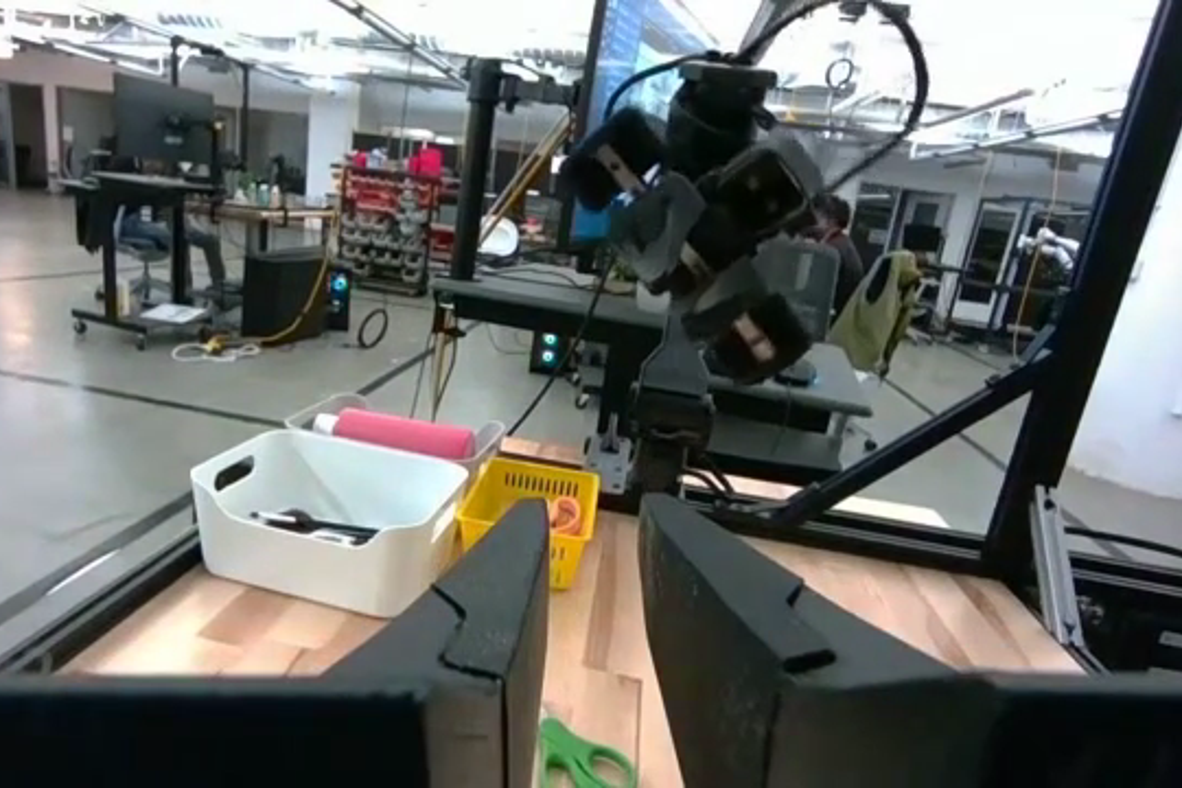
Seen from the camera, the yellow basket lies at a depth of 71.2 centimeters.
The yellow basket at (515, 480) and the white bin at (364, 484) are 15.0 centimeters apart.
The white bin at (364, 484) measures 20.2 centimeters across.
